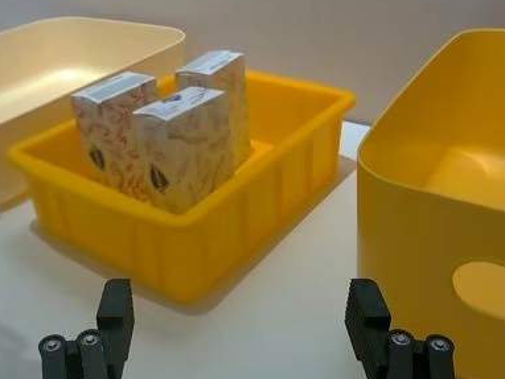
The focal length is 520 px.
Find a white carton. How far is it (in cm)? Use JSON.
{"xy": [183, 134], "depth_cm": 35.1}
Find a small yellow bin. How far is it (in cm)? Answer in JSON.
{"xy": [493, 211], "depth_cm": 21.0}
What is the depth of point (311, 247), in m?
0.39
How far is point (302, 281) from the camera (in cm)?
35.8
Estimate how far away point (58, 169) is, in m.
0.36
